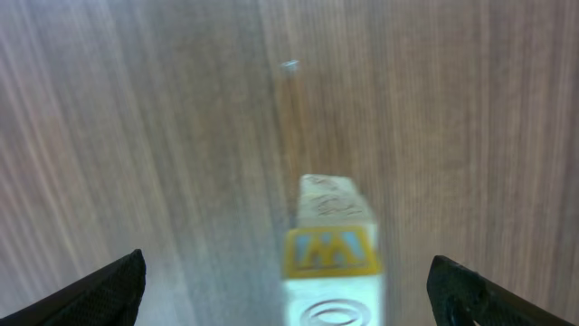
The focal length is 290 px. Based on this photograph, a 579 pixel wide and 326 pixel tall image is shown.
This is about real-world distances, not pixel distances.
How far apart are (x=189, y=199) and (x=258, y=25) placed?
4.22 inches

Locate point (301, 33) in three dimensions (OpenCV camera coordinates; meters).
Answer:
(0.008, -0.066, 0.151)

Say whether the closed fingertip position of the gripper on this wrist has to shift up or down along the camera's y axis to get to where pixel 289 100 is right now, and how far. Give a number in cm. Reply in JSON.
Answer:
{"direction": "up", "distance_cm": 6.8}

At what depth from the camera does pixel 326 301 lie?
3.47 inches

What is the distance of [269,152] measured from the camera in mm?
169

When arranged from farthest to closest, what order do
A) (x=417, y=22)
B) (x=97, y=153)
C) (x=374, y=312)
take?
(x=97, y=153), (x=417, y=22), (x=374, y=312)

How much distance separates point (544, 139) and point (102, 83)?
0.25 metres

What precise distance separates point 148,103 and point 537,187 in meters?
0.23

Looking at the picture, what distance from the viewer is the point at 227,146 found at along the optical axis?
16.9cm

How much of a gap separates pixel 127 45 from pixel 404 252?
0.662 feet

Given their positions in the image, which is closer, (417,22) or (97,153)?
(417,22)

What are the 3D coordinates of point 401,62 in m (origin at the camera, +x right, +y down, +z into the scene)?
(0.060, -0.052, 0.154)

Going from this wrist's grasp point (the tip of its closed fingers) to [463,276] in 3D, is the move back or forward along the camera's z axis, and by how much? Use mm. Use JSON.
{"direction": "back", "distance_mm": 17}

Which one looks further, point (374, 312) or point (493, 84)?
point (493, 84)

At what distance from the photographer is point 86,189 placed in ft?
0.59

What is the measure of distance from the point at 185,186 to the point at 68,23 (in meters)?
0.11

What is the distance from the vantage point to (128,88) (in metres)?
0.16

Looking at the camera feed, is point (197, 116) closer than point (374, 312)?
No

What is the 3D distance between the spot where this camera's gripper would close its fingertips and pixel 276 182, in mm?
83

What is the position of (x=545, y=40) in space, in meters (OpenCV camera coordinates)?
(0.132, -0.062, 0.148)

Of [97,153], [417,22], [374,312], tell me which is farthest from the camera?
[97,153]

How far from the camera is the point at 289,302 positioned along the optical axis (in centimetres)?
8.9

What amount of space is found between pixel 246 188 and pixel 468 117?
0.432ft

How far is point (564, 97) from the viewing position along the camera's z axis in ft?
0.51

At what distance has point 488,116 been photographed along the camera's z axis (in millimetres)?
160

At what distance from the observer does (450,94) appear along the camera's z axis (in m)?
0.16

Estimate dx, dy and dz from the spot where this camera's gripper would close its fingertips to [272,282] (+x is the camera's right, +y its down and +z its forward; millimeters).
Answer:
(-9, 45, 100)
